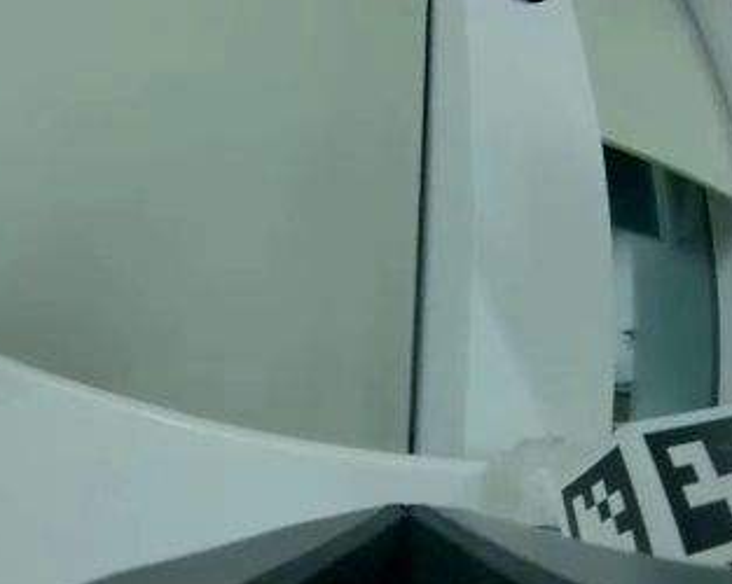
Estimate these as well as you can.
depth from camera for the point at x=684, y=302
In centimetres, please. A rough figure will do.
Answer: 85 cm.
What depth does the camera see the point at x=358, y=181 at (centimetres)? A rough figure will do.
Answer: 52 cm.
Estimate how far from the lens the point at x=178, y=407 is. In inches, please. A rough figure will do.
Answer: 17 in.
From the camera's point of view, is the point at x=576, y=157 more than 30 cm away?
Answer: Yes.
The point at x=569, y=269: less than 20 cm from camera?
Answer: No.
